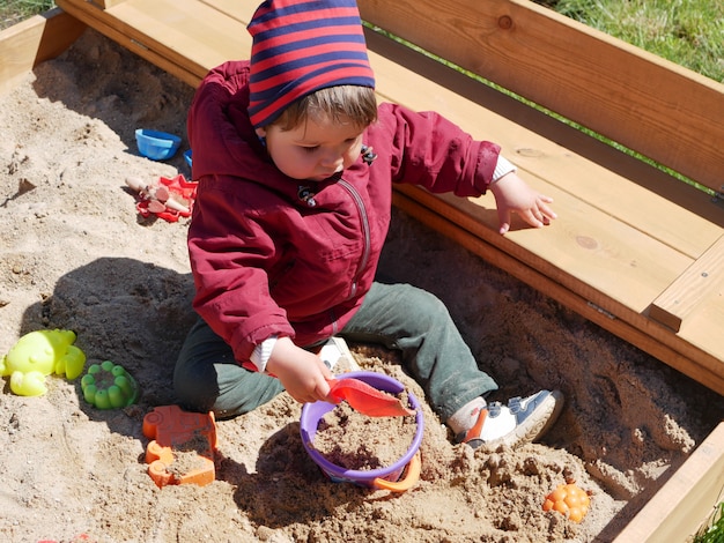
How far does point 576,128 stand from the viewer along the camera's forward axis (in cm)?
265

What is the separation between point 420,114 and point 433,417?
2.33ft

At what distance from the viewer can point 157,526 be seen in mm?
1921

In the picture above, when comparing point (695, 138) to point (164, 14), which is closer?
point (695, 138)

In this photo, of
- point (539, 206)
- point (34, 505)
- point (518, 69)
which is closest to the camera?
point (34, 505)

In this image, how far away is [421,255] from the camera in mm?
2539

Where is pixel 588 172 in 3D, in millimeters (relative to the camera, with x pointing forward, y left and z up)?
(2477, -569, 249)

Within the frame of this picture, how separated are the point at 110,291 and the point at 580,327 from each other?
113cm

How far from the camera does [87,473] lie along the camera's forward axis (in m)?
2.00

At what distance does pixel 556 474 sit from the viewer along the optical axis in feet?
6.93

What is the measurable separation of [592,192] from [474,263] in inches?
13.3

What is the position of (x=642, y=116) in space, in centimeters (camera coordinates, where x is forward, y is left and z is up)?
(250, -71, 40)

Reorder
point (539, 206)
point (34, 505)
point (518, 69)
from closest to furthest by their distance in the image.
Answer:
1. point (34, 505)
2. point (539, 206)
3. point (518, 69)

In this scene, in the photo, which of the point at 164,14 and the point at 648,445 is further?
the point at 164,14

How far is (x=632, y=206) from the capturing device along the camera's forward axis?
2.37 m

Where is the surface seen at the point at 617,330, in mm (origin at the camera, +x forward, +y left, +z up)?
(2152, -558, -130)

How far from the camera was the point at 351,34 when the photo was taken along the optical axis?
185 cm

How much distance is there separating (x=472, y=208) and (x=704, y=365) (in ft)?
2.11

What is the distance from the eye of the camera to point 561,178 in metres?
2.45

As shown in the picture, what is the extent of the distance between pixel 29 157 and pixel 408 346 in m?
1.28

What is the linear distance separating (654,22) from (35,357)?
2.40m

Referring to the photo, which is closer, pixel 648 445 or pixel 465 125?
pixel 648 445

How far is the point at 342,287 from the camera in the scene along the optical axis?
215 centimetres
